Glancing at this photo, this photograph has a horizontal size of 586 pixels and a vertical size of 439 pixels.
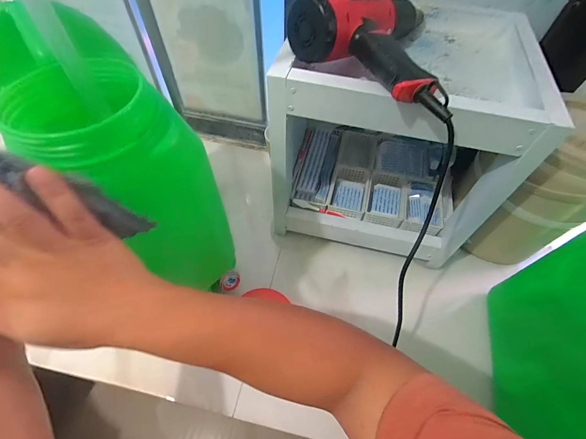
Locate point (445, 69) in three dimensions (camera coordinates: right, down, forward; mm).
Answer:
(231, -227, 461)

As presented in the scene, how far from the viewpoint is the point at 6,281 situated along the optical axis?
0.747 ft

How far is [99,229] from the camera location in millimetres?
256

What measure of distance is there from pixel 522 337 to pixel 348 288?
283 millimetres

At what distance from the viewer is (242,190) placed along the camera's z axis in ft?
2.394

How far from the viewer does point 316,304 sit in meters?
0.585

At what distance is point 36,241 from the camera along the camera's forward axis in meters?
0.227

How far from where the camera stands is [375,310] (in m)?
0.571

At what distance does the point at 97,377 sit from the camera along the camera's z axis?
0.505m

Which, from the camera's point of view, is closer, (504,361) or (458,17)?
(504,361)

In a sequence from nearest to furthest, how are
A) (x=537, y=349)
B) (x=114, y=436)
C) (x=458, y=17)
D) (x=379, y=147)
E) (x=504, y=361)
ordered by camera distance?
1. (x=537, y=349)
2. (x=504, y=361)
3. (x=458, y=17)
4. (x=379, y=147)
5. (x=114, y=436)

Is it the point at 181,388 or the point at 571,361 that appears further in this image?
the point at 181,388

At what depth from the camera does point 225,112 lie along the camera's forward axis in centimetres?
77.3

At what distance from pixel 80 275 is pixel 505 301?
1.957 ft

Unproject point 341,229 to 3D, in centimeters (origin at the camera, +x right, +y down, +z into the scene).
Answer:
(9.5, 2.0, 59.0)

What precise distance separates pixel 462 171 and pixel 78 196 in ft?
2.228

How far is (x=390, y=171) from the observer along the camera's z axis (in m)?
0.666

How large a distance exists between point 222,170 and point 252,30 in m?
0.312

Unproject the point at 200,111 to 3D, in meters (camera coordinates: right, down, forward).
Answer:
(-0.237, -0.278, 0.795)

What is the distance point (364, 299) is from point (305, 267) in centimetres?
13.4

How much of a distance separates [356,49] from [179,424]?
151.6 centimetres

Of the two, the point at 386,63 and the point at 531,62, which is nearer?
the point at 386,63

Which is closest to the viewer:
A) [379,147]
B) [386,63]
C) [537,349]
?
[386,63]
